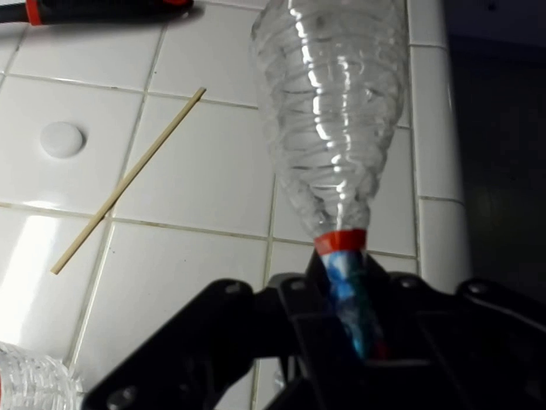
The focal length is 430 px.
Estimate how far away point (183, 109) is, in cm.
34.9
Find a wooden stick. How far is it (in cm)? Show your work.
Position in the image: (129, 178)
Edge pixels: (52, 273), (202, 87)
Apparent size = √((202 − 52)² + (273 − 87)²) = 239 px
Physical size ≈ 18.5 cm
Distance from the camera = focal length × physical size / apparent size = 430 × 18.5 / 239 = 33.3 cm
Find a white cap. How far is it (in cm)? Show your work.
Position in the image: (61, 139)
Edge pixels: (40, 140), (85, 140)
Apparent size = 85 − 40 = 45 px
Physical size ≈ 3.4 cm
Distance from the camera = focal length × physical size / apparent size = 430 × 3.4 / 45 = 32.5 cm
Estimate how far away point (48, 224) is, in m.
0.301
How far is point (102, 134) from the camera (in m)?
0.336
